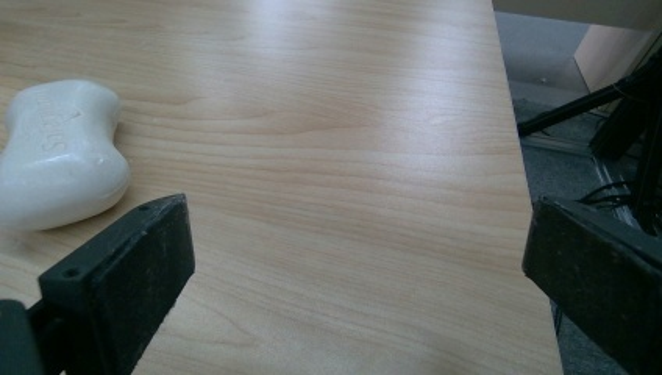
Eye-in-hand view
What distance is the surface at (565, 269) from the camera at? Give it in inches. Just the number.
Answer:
2.9
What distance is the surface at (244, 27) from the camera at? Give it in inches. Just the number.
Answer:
12.1
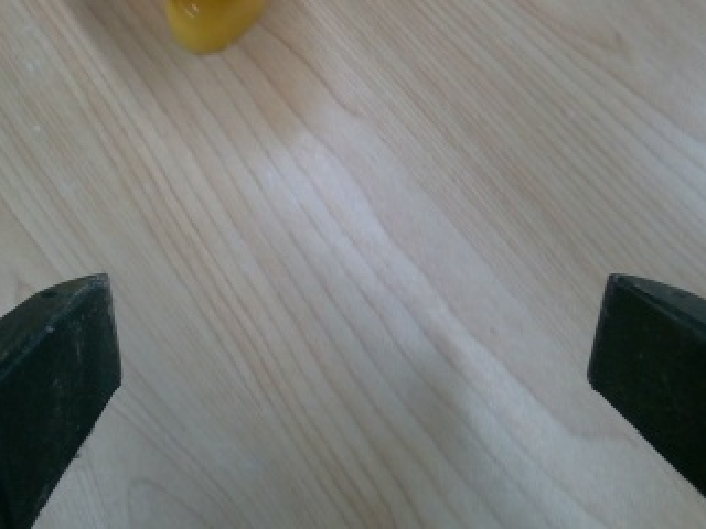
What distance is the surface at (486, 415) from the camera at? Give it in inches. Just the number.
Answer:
5.9
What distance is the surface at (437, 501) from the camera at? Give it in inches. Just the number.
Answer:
5.6
